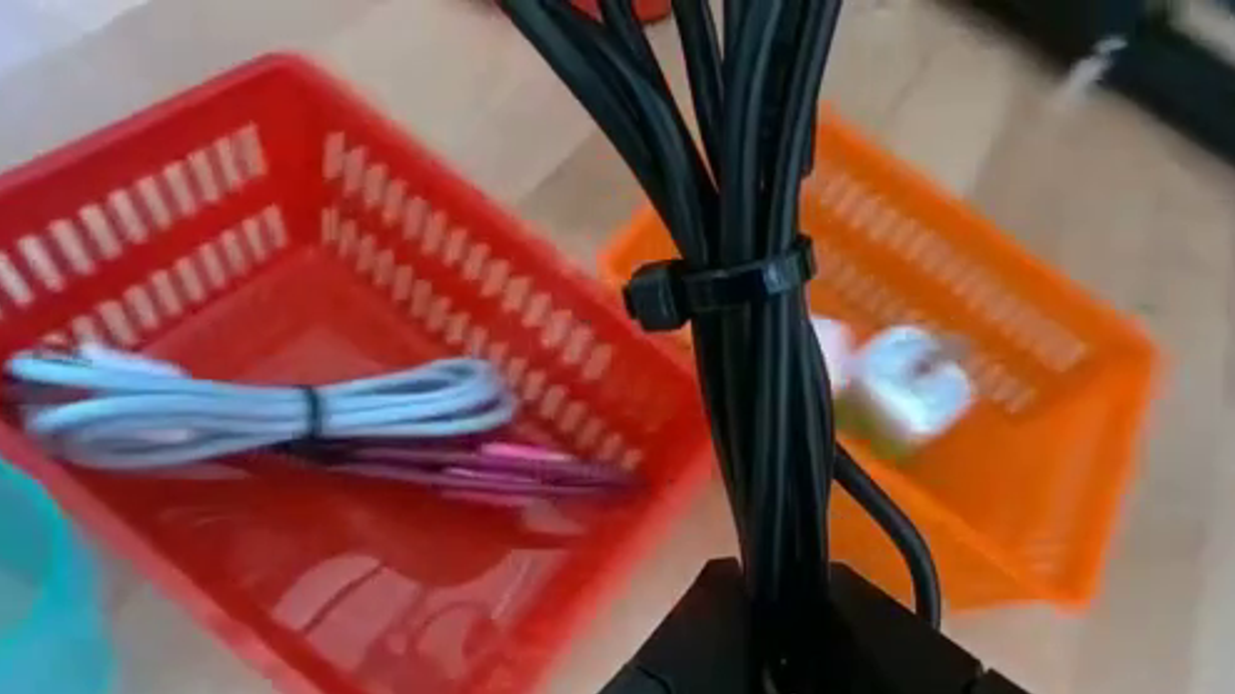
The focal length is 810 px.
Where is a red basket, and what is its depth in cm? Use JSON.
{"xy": [248, 238], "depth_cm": 22.6}
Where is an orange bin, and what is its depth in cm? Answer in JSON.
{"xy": [1006, 490], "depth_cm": 26.9}
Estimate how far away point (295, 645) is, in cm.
19.1
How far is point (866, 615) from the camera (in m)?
0.09
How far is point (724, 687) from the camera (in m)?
0.07
